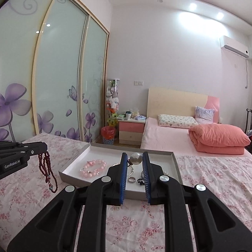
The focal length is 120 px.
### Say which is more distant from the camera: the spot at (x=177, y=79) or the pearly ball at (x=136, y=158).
The spot at (x=177, y=79).

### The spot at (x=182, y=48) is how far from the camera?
Around 1.77 meters.

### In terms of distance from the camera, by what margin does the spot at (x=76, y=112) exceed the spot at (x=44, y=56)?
Around 0.75 meters.

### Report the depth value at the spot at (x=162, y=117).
Around 1.89 meters.

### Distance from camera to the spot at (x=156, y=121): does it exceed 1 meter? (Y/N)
Y.

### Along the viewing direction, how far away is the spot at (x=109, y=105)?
Around 2.18 meters.

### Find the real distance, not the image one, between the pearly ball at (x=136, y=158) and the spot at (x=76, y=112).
Around 1.61 meters.

